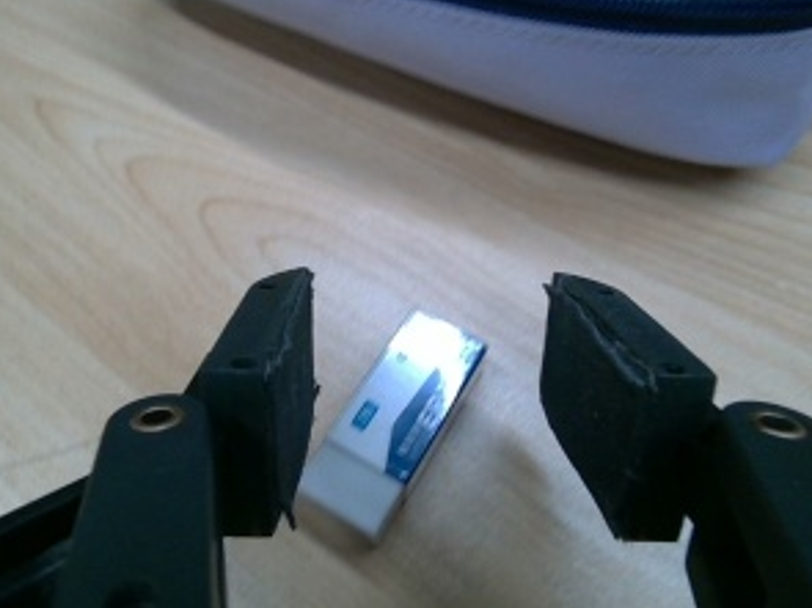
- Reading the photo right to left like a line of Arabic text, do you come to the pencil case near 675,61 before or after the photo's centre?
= before
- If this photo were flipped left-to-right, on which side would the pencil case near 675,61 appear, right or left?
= left
